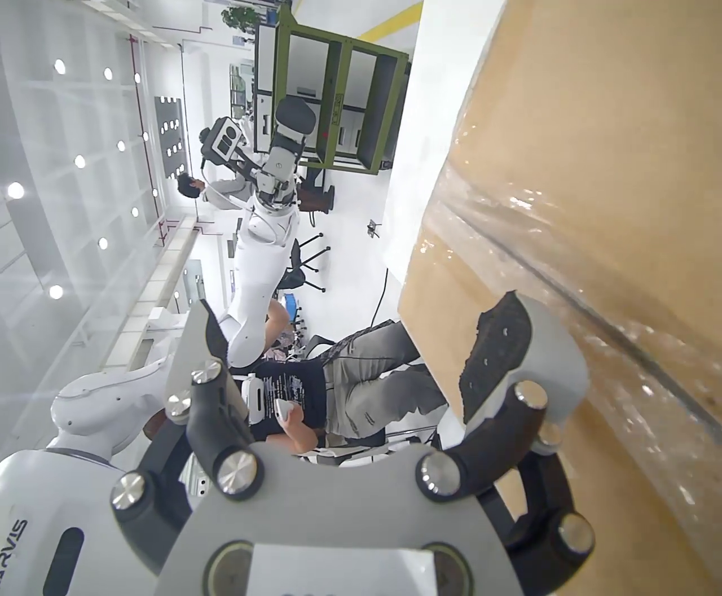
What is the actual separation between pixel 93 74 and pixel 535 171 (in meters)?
7.025

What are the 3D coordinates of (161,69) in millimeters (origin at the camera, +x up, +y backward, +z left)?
(4190, -4805, 3805)

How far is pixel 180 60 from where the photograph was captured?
4753 millimetres

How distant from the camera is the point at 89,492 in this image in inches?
11.02

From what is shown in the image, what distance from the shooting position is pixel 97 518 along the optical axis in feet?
0.871

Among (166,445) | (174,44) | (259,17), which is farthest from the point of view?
(174,44)

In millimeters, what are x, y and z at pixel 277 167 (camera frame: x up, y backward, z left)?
(178, -404, 122)

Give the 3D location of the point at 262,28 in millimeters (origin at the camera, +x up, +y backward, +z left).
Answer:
(1378, -1349, 511)

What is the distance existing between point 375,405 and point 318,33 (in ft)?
5.451

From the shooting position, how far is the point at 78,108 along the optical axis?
12.630 feet

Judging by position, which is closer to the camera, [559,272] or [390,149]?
[559,272]

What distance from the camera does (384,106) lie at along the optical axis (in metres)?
1.462

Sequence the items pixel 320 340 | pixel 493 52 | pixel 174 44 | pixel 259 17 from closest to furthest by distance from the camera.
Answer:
pixel 493 52, pixel 320 340, pixel 259 17, pixel 174 44

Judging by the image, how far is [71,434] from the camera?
35.2 centimetres

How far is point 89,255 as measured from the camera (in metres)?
4.221

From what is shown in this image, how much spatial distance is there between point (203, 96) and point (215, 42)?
0.959m

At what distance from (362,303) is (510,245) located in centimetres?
228.3

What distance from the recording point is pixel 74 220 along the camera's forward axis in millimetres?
3942

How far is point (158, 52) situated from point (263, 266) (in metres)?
7.076

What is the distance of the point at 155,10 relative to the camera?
422.1 centimetres

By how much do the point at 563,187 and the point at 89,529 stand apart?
1.683 feet

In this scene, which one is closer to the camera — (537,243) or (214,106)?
(537,243)

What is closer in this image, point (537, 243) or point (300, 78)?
point (537, 243)
